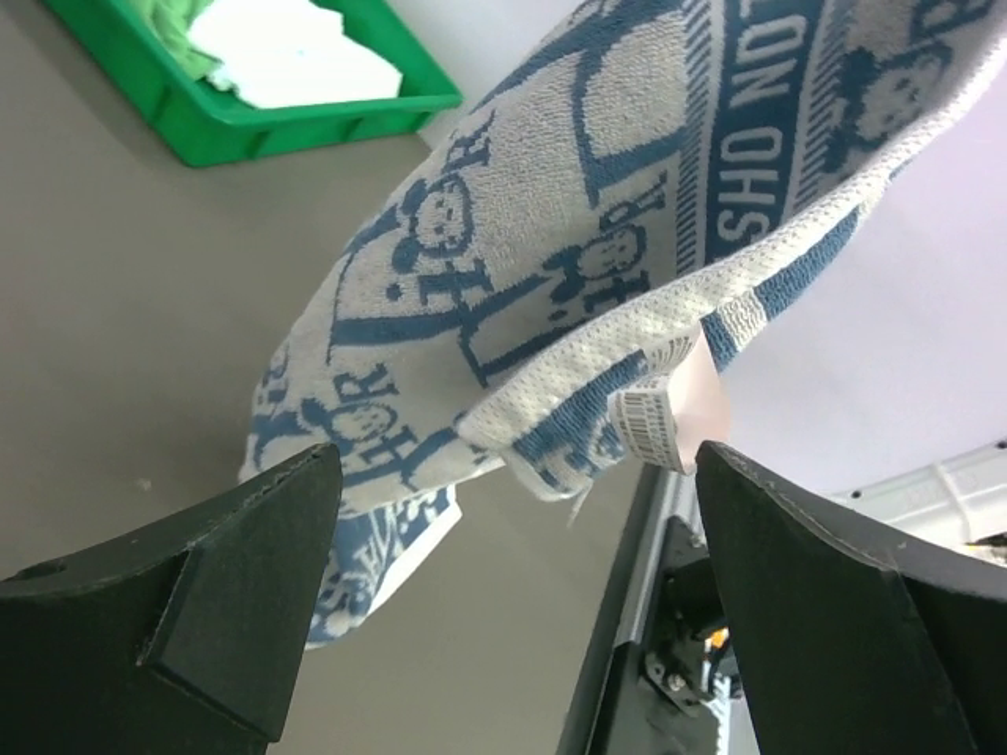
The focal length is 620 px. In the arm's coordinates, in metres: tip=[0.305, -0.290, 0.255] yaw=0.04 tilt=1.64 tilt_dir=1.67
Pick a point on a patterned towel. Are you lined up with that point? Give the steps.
Patterned towel: pixel (683, 156)
Going straight down, the gripper lands at: (184, 704)
Offset right in the image ~ 0.002 m
Offset up in the image ~ 0.061 m
Image right, in the arm's axes = (cos(yaw), sin(yaw)) = (cos(0.04), sin(0.04)) = (0.999, 0.040)
Image up, in the arm's axes = (-sin(yaw), cos(yaw)) = (-0.040, 0.999)
Move = offset right * image right + offset up * image up = 0.002 * (0.999, 0.040) + 0.061 * (-0.040, 0.999) = (0.000, 0.061) m
Target = tip + move = (0.305, -0.290) + (0.000, 0.061) = (0.305, -0.229) m
Length of the move = sqrt(0.000**2 + 0.061**2) = 0.061 m
Lined up (within 0.02 m)? 0.061 >= 0.02, so no
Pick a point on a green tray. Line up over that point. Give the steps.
Green tray: pixel (211, 129)
Going straight down, the gripper lands at: (184, 704)
Offset right in the image ~ -0.130 m (measured in the arm's xy plane; from this camera angle, the point appears right of the landing spot)
Offset up in the image ~ 0.329 m
Image right, in the arm's axes = (cos(yaw), sin(yaw)) = (cos(0.04), sin(0.04)) = (0.999, 0.040)
Image up, in the arm's axes = (-sin(yaw), cos(yaw)) = (-0.040, 0.999)
Move = offset right * image right + offset up * image up = -0.130 * (0.999, 0.040) + 0.329 * (-0.040, 0.999) = (-0.143, 0.323) m
Target = tip + move = (0.305, -0.290) + (-0.143, 0.323) = (0.162, 0.033) m
Length of the move = sqrt((-0.143)**2 + 0.323**2) = 0.353 m
Already lined up (within 0.02 m)? 0.353 >= 0.02, so no
